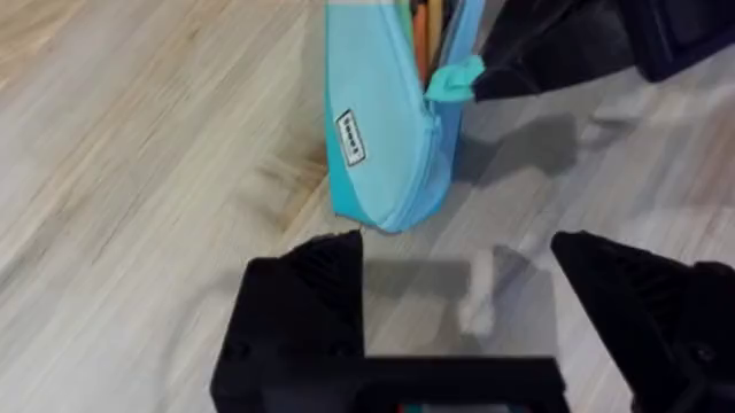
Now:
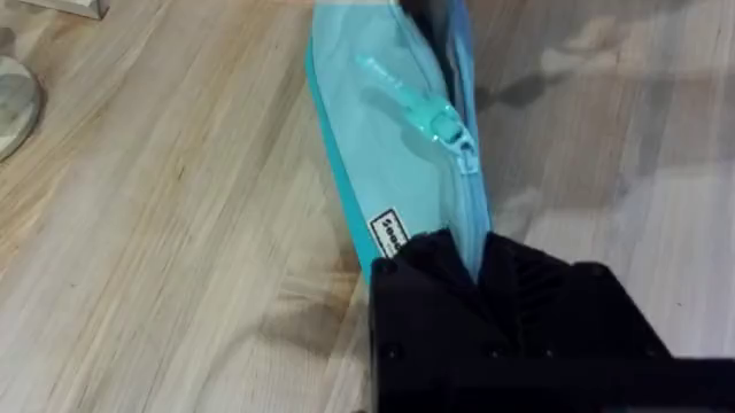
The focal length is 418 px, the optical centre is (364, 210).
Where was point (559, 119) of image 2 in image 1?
hidden
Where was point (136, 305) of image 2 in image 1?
[126, 141]
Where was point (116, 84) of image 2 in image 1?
out of view
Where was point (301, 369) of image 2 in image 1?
[259, 234]
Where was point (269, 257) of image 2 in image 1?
[255, 133]
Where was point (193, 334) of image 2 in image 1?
[172, 180]
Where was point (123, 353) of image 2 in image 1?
[106, 179]
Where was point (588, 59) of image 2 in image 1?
hidden
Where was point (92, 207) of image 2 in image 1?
[103, 42]
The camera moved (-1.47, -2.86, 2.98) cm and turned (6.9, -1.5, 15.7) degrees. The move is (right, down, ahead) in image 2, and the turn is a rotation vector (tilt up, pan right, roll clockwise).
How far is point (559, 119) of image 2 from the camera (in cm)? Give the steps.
In image 1: hidden, so can't triangulate
Estimated depth ≈ 29.1 cm
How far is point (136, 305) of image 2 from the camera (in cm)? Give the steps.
In image 1: (126, 141)
Lens distortion: small
Without the rotation = (126, 141) rotated by (-6.9, 1.5, -15.7) degrees = (138, 256)
Disparity in y = 256 - 305 = -49 px
Pixels from centre = 256 - 210 = 46 px
Depth = (focal length · move down - pixels from centre · move ahead) / disparity = (418 · (-2.86) - 46 · 2.98) / (-49) = (-1195.48 - 137.08) / (-49) = -1332.56 / (-49) = 27.2 cm
